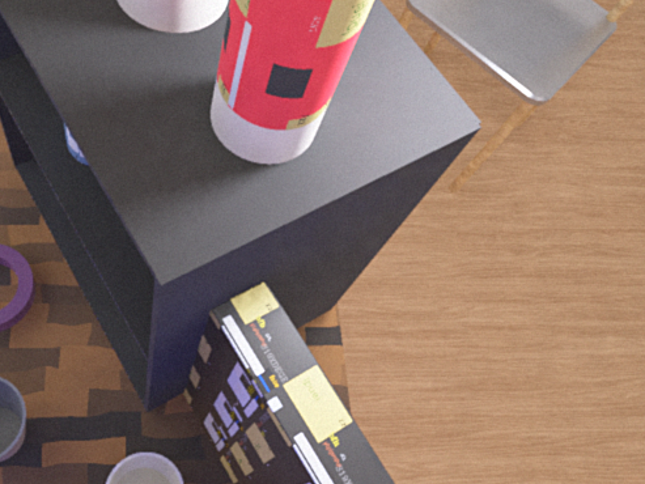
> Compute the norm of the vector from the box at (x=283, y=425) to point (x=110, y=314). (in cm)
38.0 centimetres.
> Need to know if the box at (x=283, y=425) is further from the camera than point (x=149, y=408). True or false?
False.
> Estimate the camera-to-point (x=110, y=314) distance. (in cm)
77.7 centimetres.
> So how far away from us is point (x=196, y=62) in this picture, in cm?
47.2 centimetres.
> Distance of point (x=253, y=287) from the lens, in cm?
52.6 centimetres.
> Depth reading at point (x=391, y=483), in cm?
48.3 centimetres.
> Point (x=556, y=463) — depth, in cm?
175.1 centimetres.
